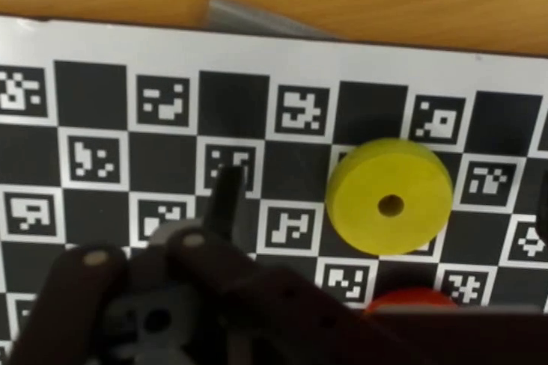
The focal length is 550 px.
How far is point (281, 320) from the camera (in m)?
0.085
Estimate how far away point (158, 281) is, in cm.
11.0
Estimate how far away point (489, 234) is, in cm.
17.7
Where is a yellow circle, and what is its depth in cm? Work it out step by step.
Position in the image: (389, 184)
Opposite edges: (326, 196), (451, 196)
Apparent size = 451 - 326 = 125 px
Physical size ≈ 3.6 cm
Distance from the camera = focal length * physical size / apparent size = 550 * 3.6 / 125 = 15.8 cm
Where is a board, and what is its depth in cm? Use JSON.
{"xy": [64, 124], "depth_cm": 15.9}
